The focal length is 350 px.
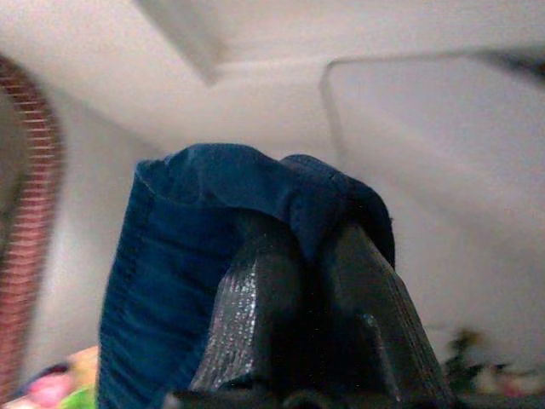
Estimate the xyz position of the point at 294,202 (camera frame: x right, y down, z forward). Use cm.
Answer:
(0.4, 0.0, 7.2)

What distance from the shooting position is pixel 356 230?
70 mm

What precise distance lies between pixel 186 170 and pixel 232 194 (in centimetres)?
2.6

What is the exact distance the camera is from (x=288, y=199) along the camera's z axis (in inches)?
2.87

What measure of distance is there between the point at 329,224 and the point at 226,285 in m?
0.024

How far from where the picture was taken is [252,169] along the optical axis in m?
0.086

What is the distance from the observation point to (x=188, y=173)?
0.353 feet

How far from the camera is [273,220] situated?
0.074 m

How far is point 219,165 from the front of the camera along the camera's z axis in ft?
0.315

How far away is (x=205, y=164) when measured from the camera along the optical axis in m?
0.101

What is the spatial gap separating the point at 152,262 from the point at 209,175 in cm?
4.2

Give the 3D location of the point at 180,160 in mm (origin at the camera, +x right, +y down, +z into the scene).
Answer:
(-30, -13, 113)

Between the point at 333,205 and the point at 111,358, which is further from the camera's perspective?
the point at 111,358

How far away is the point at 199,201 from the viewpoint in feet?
0.342

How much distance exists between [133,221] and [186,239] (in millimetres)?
25

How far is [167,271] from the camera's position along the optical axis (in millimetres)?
117

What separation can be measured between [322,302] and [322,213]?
1.8 centimetres

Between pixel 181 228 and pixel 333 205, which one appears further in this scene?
pixel 181 228

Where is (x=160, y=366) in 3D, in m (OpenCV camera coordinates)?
(-0.038, 0.057, 0.118)

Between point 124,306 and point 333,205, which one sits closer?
point 333,205

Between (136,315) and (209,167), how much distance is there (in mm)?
61
